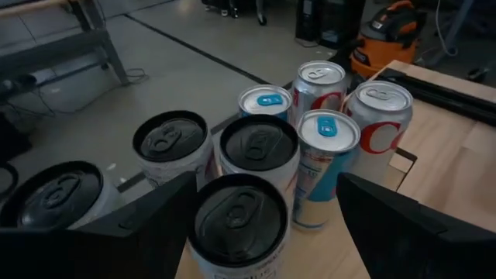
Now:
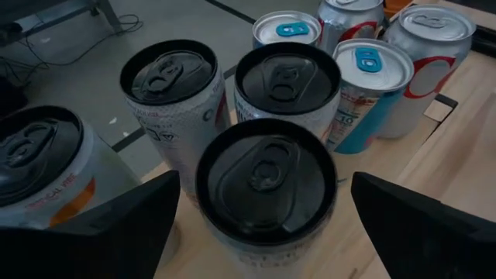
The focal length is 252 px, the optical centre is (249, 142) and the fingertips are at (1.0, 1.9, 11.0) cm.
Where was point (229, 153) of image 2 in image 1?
[212, 199]
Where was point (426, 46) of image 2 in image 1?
[377, 114]
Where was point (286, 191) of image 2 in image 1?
[250, 228]
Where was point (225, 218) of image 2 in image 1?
[206, 248]
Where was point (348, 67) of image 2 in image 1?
[310, 132]
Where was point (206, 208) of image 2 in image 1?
[192, 240]
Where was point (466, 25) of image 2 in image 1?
[406, 98]
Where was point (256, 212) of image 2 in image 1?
[228, 243]
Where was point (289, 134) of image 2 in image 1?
[257, 185]
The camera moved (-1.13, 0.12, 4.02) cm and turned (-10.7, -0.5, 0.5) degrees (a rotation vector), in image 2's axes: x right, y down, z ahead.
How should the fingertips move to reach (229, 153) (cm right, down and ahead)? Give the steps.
Match in image 1: (212, 199)
Lens distortion: small
Without the rotation = (212, 199) rotated by (10.7, 0.5, -0.5) degrees = (215, 151)
Shift in x = 215 - 229 = -14 px
Pixels from centre = 215 - 249 = -34 px
Depth = (focal length × move right - pixels from centre × move ahead) / shift = (252 × (-1.13) - (-34) × 4.02) / (-14) = (-284.76 - (-136.68)) / (-14) = -148.08 / (-14) = 10.6 cm
Right of the camera = (x - centre x) × depth / focal length = (229 - 249) × 10.6 / 252 = -0.8 cm
Down from the camera = (y - centre y) × depth / focal length = (153 - 142) × 10.6 / 252 = 0.5 cm
From the fingertips = (right, down, depth) - fingertips = (-0.8, 0.5, 10.6) - (1.0, 1.9, 11.0) = (-1.8, -1.4, -0.4) cm
Would closing now pinch that exact spot? maybe
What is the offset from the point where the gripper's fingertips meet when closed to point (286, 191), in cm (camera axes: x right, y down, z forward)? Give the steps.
Match in image 1: (250, 228)
Lens distortion: small
Without the rotation = (250, 228) rotated by (10.7, 0.5, -0.5) degrees = (253, 178)
Shift in x = 253 - 286 = -33 px
Pixels from centre = 253 - 249 = 4 px
Depth = (focal length × move right - pixels from centre × move ahead) / shift = (252 × (-1.13) - 4 × 4.02) / (-33) = (-284.76 - 16.08) / (-33) = -300.84 / (-33) = 9.1 cm
Right of the camera = (x - centre x) × depth / focal length = (286 - 249) × 9.1 / 252 = 1.3 cm
Down from the camera = (y - centre y) × depth / focal length = (191 - 142) × 9.1 / 252 = 1.8 cm
From the fingertips = (right, down, depth) - fingertips = (1.3, 1.8, 9.1) - (1.0, 1.9, 11.0) = (0.3, -0.1, -1.9) cm
Would closing now pinch that exact spot? yes
